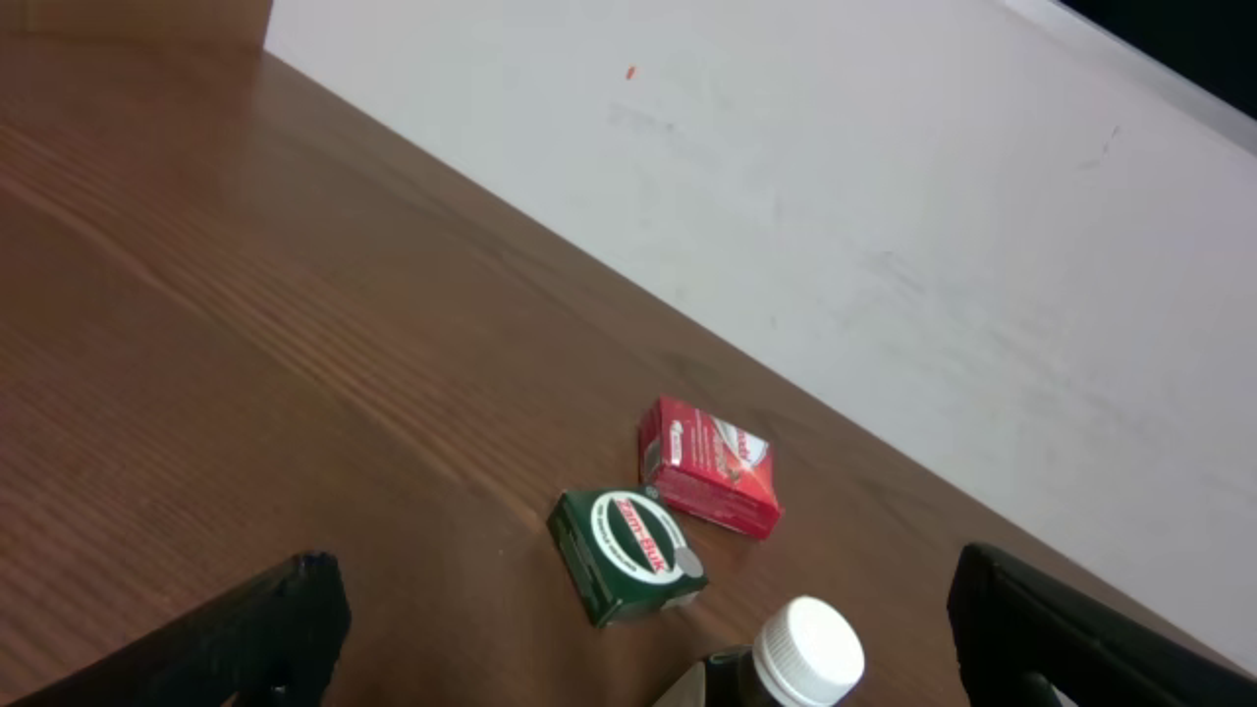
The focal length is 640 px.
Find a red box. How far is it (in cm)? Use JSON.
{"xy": [704, 458], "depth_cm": 38.5}
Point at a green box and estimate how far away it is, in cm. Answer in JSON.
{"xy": [635, 568], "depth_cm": 30.1}
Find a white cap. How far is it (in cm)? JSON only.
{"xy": [810, 654], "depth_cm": 19.2}
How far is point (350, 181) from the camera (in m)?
0.522
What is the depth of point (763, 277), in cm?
60.4
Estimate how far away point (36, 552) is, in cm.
21.3
